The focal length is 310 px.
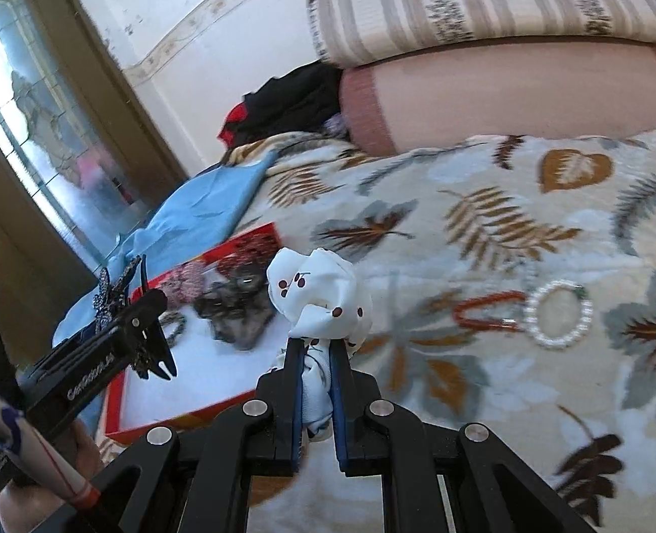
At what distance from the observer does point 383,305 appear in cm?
29.4

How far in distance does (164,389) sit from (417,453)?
337 mm

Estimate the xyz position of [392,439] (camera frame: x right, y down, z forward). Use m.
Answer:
(0.016, 0.040, 0.063)

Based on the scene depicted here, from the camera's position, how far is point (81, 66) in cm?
72.9

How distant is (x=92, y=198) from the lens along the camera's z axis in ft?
2.89

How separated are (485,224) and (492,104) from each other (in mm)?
295

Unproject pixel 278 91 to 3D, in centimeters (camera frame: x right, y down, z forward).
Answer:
(-13.0, -47.7, 73.8)

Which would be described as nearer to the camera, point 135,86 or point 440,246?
point 440,246

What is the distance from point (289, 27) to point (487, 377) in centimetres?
95.9

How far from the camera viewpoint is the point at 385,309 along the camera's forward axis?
290mm

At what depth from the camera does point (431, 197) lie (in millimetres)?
395

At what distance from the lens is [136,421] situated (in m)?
0.28

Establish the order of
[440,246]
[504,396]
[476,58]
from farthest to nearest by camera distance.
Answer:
[476,58] > [440,246] > [504,396]

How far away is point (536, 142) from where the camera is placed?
39.9 centimetres

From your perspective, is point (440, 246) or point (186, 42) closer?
point (440, 246)

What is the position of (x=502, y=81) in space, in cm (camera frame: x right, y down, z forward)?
(31.2, -32.3, 41.0)

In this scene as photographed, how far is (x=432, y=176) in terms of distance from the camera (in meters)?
0.44

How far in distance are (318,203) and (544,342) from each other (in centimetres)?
40.0

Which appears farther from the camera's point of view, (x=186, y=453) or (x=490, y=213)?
(x=490, y=213)

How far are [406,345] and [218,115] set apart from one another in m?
1.12

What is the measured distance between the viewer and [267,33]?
0.74 meters

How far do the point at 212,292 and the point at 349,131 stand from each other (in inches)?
20.06

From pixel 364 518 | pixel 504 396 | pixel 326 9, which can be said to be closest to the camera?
pixel 364 518
